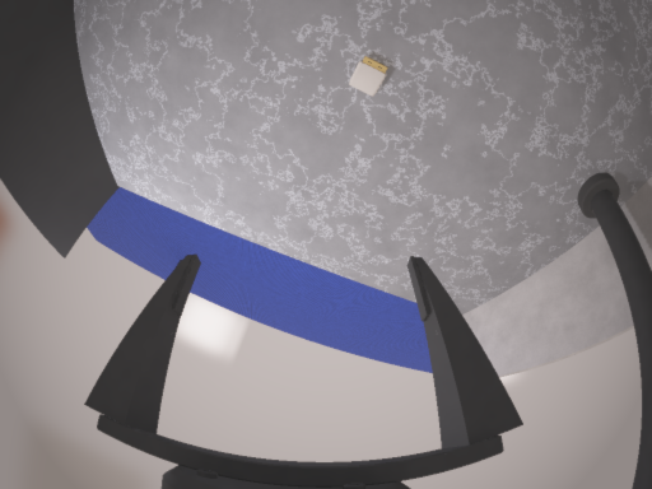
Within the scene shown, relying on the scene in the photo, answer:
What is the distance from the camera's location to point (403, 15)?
0.193m

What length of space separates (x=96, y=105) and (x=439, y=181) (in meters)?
0.758

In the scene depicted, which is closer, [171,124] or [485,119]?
[485,119]

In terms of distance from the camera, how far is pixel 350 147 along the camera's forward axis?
1.174ft

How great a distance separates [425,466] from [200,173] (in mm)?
563

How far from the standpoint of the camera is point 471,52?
201 millimetres

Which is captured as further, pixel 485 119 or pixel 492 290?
pixel 492 290

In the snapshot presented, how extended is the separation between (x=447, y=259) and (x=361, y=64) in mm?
409

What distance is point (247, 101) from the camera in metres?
0.330

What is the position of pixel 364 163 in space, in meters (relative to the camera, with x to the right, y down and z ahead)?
(0.060, -0.124, 0.375)

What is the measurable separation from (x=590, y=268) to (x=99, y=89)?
1.072 meters

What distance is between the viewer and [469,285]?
21.57 inches

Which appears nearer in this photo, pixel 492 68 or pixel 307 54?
pixel 492 68

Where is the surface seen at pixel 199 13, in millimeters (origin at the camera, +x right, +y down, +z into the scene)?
(-175, -320, 217)

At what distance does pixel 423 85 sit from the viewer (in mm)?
255

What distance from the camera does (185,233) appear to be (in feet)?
8.110

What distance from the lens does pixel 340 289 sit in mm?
2506

